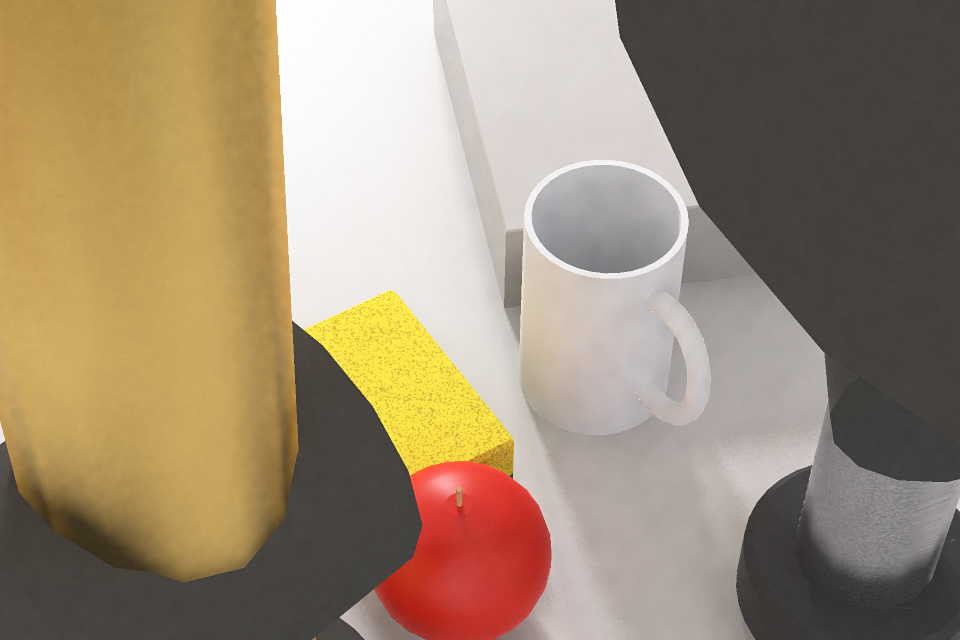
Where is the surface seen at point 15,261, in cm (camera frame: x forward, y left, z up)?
(44.3, 10.9, 1.4)

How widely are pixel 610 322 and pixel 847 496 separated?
0.445 feet

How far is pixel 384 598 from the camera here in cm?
75.3

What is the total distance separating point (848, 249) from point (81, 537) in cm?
35.5

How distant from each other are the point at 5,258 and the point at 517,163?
46.5 cm

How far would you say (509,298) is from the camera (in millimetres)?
894

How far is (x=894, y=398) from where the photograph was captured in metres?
0.24

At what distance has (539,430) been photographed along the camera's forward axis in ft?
2.80

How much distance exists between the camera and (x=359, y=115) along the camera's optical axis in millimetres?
986

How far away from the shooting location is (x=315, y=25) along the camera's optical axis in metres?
1.03

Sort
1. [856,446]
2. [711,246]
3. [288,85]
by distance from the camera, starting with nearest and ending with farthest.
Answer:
1. [856,446]
2. [711,246]
3. [288,85]

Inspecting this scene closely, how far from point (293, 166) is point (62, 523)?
1.464ft

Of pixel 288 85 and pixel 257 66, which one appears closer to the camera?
pixel 257 66

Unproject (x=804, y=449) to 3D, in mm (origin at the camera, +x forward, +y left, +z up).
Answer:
(847, -145, -58)

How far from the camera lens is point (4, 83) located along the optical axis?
1.291 feet

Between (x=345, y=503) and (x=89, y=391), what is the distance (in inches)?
4.94

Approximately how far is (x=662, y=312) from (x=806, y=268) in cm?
54.6

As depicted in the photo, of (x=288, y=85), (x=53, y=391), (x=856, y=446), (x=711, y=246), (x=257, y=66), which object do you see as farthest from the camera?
(x=288, y=85)

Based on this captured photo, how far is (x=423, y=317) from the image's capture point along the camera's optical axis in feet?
2.94

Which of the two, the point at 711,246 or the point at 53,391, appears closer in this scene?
the point at 53,391

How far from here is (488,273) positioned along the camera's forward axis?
0.91 metres

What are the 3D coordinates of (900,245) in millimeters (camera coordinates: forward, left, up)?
(221, -49, 9)
